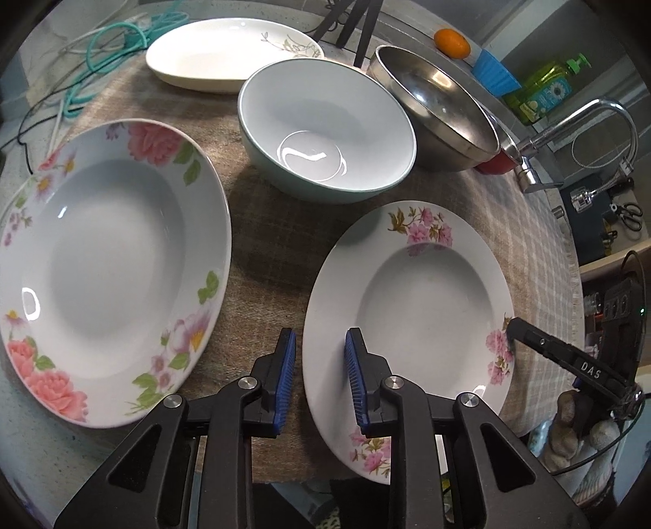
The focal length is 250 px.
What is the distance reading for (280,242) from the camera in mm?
153

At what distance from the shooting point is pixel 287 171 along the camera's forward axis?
0.105m

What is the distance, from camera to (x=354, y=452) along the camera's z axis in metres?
0.108

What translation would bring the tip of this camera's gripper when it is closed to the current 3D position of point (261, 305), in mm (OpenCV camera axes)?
(-34, -14, 9)

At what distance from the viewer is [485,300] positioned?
7.16 inches

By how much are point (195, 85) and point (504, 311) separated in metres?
0.323

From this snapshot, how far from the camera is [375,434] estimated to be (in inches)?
2.53

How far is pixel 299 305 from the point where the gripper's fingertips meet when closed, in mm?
25

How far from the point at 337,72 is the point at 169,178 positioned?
132 millimetres

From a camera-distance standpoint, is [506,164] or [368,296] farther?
[506,164]

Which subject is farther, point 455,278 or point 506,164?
point 506,164

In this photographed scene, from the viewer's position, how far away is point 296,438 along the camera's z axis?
0.413 feet

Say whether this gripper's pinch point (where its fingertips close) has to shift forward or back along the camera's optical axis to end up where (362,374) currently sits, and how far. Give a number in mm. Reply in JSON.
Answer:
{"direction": "back", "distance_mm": 47}

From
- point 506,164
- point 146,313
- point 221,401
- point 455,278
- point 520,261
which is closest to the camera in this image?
point 221,401

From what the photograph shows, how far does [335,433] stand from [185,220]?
0.446ft

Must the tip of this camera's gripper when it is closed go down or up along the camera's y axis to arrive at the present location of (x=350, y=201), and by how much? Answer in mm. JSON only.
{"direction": "up", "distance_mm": 71}

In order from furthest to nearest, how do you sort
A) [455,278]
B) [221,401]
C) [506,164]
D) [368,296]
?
[506,164] > [455,278] > [368,296] > [221,401]

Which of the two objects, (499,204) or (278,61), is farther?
(499,204)

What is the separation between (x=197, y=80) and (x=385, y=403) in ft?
0.732

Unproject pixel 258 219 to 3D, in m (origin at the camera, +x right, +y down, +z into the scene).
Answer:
(-0.040, -0.032, 0.152)

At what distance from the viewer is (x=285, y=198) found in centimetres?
16.2

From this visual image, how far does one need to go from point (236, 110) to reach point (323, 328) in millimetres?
180

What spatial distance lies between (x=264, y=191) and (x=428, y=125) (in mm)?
124

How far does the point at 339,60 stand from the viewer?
0.970 feet

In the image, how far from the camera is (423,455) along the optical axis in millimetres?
45

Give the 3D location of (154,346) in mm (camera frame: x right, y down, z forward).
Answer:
(-81, 37, 98)

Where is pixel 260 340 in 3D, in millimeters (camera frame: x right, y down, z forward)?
(-34, 40, 134)
